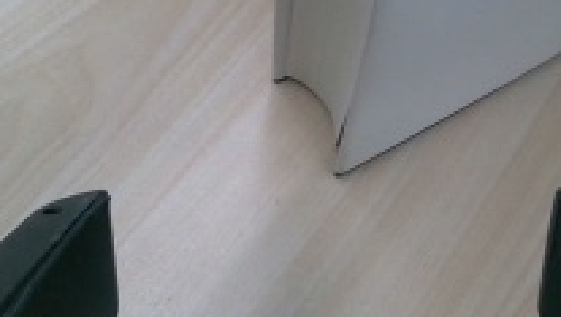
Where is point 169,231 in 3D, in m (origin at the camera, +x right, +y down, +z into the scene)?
(-0.034, 0.023, 0.181)

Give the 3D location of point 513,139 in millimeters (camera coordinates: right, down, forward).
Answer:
(81, -6, 205)

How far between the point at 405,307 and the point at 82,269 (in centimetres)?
11.4

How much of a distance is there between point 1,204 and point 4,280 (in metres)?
0.12

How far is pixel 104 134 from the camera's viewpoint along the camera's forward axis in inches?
7.69

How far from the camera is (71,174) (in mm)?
188

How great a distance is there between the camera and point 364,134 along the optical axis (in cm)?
18.2

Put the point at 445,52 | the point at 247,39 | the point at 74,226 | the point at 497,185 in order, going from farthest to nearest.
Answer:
the point at 247,39 → the point at 497,185 → the point at 445,52 → the point at 74,226

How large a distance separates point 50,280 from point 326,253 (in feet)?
0.38

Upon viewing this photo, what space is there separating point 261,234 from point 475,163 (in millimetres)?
77

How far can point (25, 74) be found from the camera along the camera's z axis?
0.672ft

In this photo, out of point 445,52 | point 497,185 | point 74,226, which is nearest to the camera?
point 74,226

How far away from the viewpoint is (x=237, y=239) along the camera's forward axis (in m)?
0.18

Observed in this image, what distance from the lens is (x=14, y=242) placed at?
81 mm

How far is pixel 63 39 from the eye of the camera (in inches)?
8.39

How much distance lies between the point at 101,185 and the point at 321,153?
0.07 meters

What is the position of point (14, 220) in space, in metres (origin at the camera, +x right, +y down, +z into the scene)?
(-0.082, 0.019, 0.179)

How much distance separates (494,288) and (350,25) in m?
0.09

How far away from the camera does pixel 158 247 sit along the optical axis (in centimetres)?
17.8

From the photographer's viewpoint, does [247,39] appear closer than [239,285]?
No

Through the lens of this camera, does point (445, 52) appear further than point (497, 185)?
No

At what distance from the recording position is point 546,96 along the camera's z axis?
215mm

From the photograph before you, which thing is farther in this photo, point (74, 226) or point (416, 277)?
point (416, 277)
